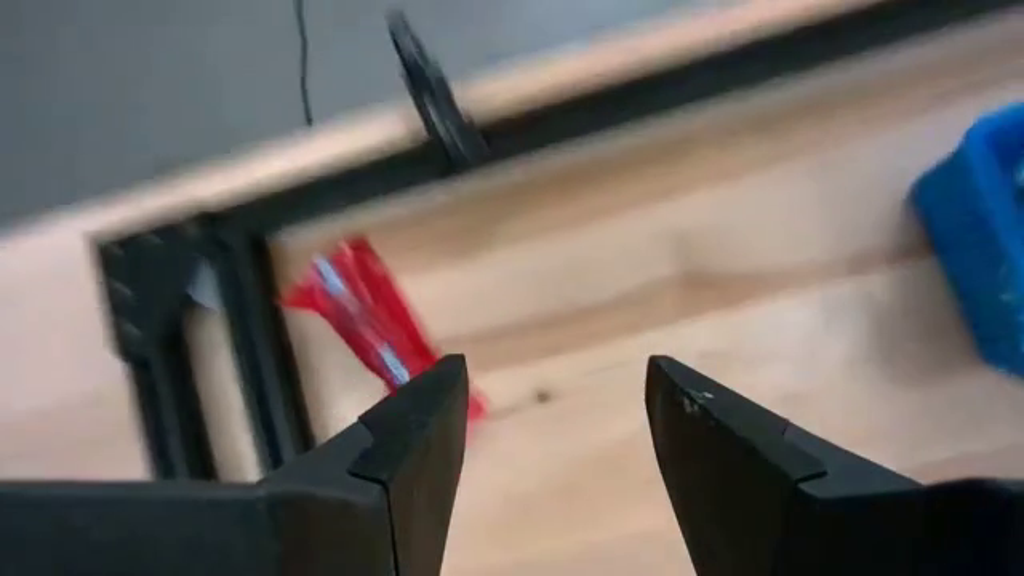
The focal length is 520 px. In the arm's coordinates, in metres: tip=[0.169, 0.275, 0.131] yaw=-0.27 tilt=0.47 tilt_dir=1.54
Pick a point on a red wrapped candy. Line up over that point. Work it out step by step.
Red wrapped candy: at (356, 309)
Going straight down, the gripper lands at: (573, 361)
Gap right in the image ≈ -0.100 m
Gap up in the image ≈ 0.025 m
Image right, in the arm's axes = (cos(yaw), sin(yaw)) = (cos(-0.27), sin(-0.27)) = (0.964, -0.267)
Image up, in the arm's axes = (-sin(yaw), cos(yaw)) = (0.267, 0.964)
Move = gap right × image right + gap up × image up = -0.100 × (0.964, -0.267) + 0.025 × (0.267, 0.964) = (-0.090, 0.051) m
Goal = tip + move = (0.169, 0.275) + (-0.090, 0.051) = (0.079, 0.326) m
Length of the move = √((-0.090)² + 0.051²) = 0.103 m
Lined up to begin with (within 0.02 m)? 0.103 ≥ 0.02, so no
